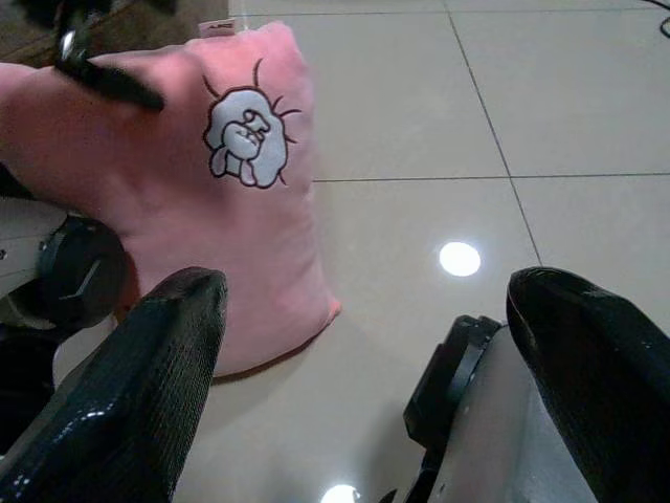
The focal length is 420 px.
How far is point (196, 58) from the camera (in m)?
0.313
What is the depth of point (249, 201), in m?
0.365
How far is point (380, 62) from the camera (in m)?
0.924
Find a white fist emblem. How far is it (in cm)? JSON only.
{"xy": [246, 136], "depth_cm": 34.3}
